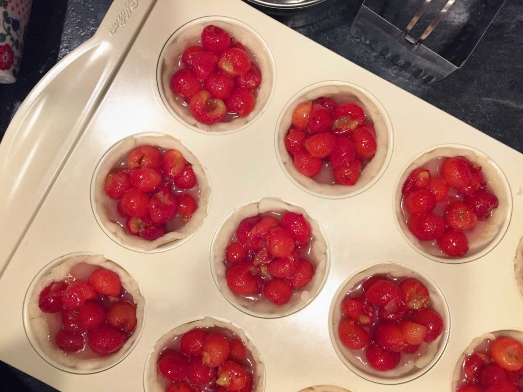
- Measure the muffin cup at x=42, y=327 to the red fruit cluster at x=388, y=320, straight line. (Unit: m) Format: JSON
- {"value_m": 0.208}
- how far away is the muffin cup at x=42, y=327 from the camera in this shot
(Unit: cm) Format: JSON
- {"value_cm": 33.6}
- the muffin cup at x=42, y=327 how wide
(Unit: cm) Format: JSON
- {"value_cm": 7.2}
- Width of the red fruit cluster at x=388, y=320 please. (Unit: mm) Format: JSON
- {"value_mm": 59}
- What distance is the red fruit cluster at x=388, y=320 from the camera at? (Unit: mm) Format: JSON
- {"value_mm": 338}
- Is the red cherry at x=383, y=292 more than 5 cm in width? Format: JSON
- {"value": false}
